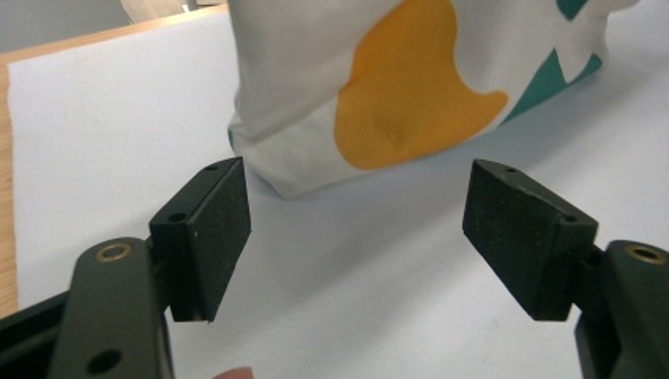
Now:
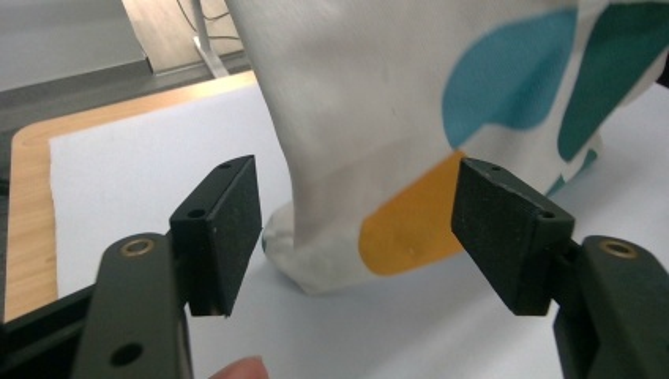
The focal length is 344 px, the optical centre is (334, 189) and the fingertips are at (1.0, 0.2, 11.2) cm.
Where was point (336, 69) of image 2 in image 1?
out of view
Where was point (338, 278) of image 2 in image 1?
[315, 175]
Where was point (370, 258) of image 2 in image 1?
[347, 148]
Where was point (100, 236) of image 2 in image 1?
[62, 151]
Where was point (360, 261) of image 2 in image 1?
[337, 153]
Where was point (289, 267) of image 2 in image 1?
[259, 163]
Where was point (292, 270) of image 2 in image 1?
[263, 167]
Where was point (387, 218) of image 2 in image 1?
[363, 97]
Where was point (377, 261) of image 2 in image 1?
[357, 152]
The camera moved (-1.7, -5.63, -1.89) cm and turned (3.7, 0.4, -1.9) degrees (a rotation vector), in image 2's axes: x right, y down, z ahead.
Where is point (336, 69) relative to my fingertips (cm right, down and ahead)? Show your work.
In image 1: out of view, so can't triangulate
Depth by eye ≈ 12.5 cm
Right of the camera = (x - centre x) × depth / focal length = (336 - 334) × 12.5 / 344 = 0.1 cm
Down from the camera = (y - centre y) × depth / focal length = (69 - 189) × 12.5 / 344 = -4.4 cm
Offset = (right, down, depth) - fingertips = (0.1, -4.4, 12.5) - (1.0, 0.2, 11.2) = (-0.9, -4.6, 1.3) cm
Would the fingertips close on that exact spot? no
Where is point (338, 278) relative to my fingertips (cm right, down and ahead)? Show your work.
In image 1: (315, 175)
Lens distortion: small
Without the rotation = (315, 175) rotated by (-3.7, -0.4, 1.9) degrees = (313, 197)
Parallax in y = 197 - 278 = -81 px
Pixels from centre = 197 - 189 = 8 px
Depth = (focal length × move down - pixels from centre × move ahead) / parallax = (344 × (-5.63) - 8 × (-1.89)) / (-81) = (-1936.72 - (-15.12)) / (-81) = -1921.6 / (-81) = 23.7 cm
Right of the camera = (x - centre x) × depth / focal length = (338 - 334) × 23.7 / 344 = 0.3 cm
Down from the camera = (y - centre y) × depth / focal length = (278 - 189) × 23.7 / 344 = 6.1 cm
Offset = (right, down, depth) - fingertips = (0.3, 6.1, 23.7) - (1.0, 0.2, 11.2) = (-0.7, 5.9, 12.5) cm
Would the fingertips close on that exact spot? no
